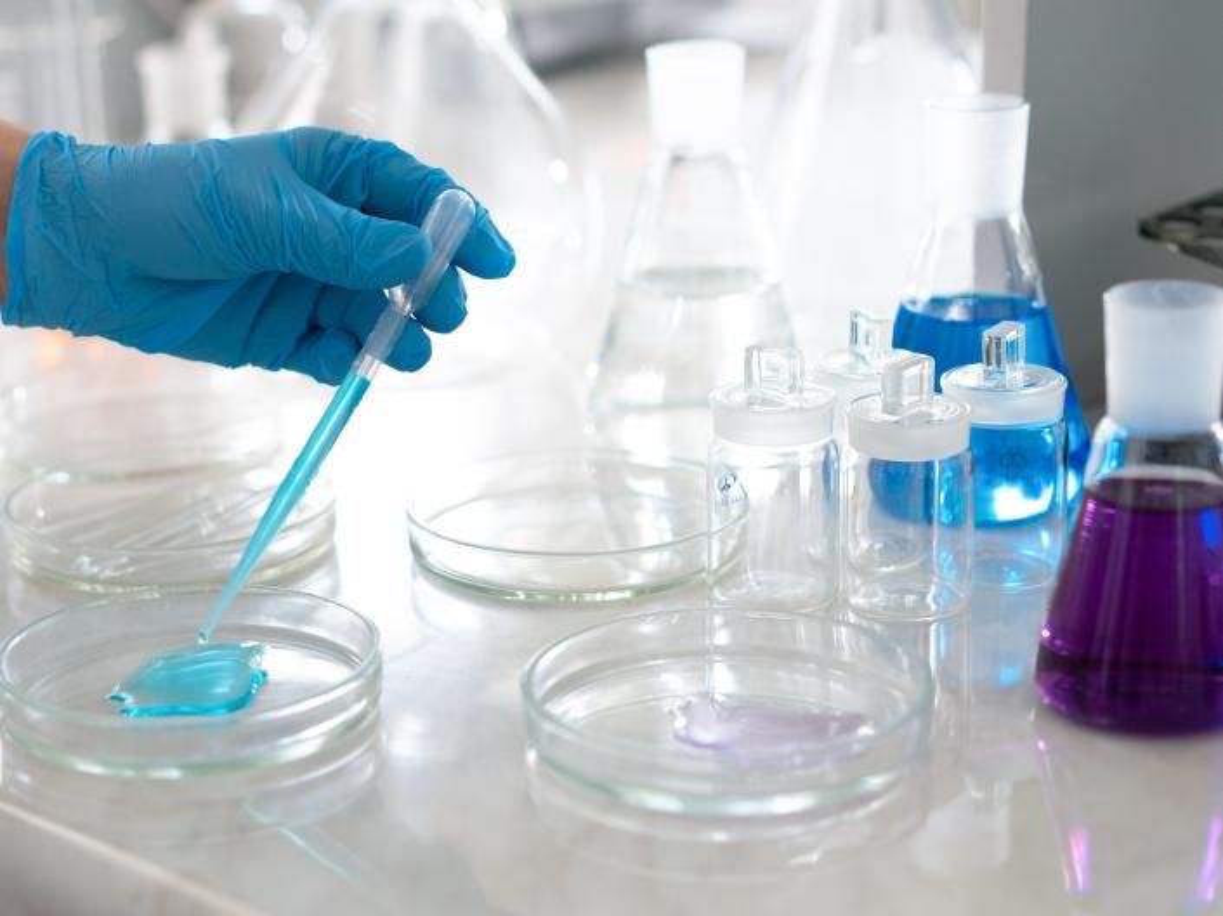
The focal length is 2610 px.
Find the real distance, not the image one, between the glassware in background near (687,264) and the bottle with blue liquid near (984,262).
13.5 cm
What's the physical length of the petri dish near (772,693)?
9.9 cm
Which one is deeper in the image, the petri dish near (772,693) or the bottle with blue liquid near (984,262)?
the bottle with blue liquid
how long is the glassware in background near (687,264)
13.6 cm
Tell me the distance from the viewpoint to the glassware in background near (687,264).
87.8 cm
